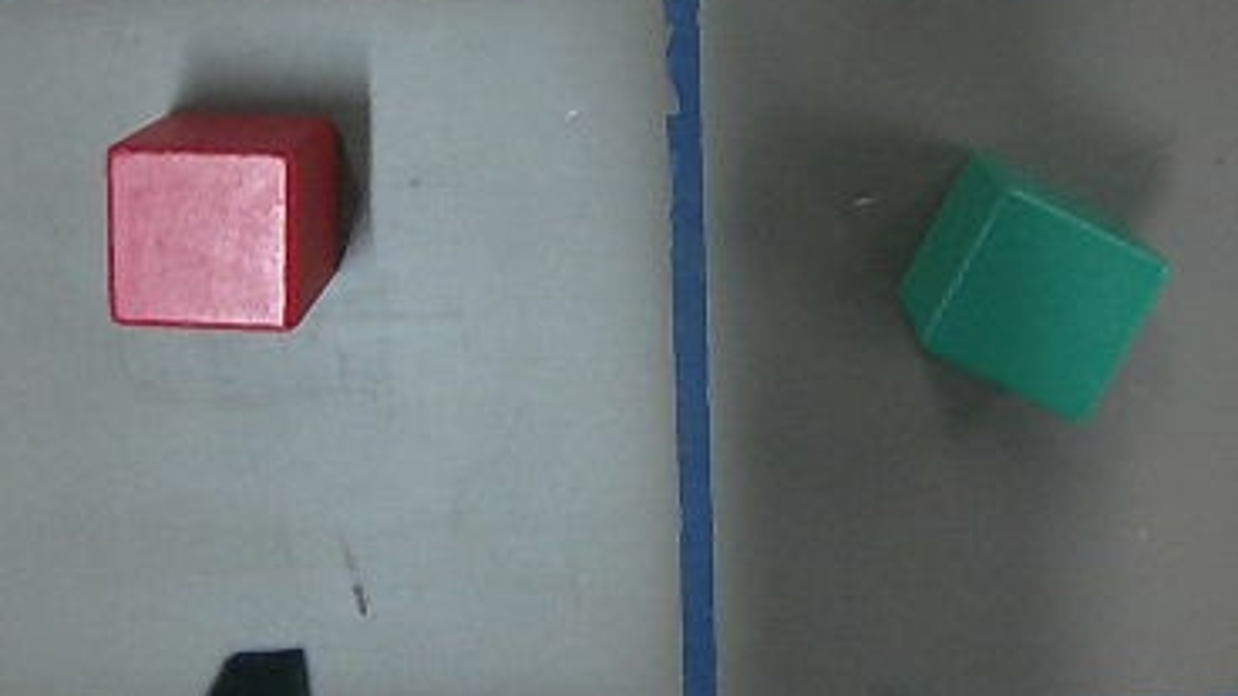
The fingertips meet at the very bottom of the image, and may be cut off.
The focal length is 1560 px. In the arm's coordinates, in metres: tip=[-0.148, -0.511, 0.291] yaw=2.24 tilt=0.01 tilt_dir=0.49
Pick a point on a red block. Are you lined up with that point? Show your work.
Red block: pixel (223, 196)
Spot straight below the gripper: (707, 191)
Error right in the picture ~ -0.126 m
Error up in the picture ~ 0.010 m
Picture right, in the arm's axes = (cos(yaw), sin(yaw)) = (cos(2.24), sin(2.24)) = (-0.620, 0.784)
Picture up, in the arm's axes = (-sin(yaw), cos(yaw)) = (-0.784, -0.620)
Move = error right * picture right + error up * picture up = -0.126 * (-0.620, 0.784) + 0.010 * (-0.784, -0.620) = (0.070, -0.105) m
Target = tip + move = (-0.148, -0.511) + (0.070, -0.105) = (-0.078, -0.616) m
Length of the move = sqrt(0.070**2 + (-0.105)**2) = 0.126 m
Lined up (within 0.02 m)? 0.126 >= 0.02, so no
